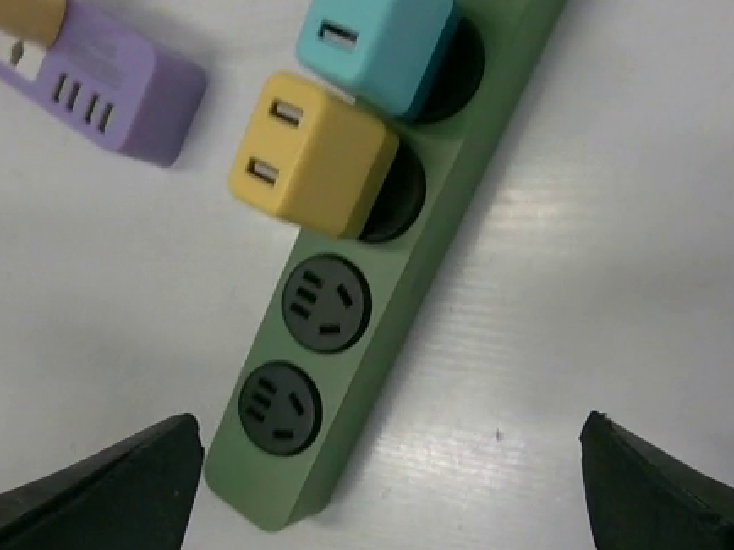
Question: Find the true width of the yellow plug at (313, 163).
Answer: Approx. 0.045 m

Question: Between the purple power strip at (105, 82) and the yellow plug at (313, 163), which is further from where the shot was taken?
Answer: The purple power strip

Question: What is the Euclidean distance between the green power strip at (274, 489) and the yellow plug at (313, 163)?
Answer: Approx. 0.127 m

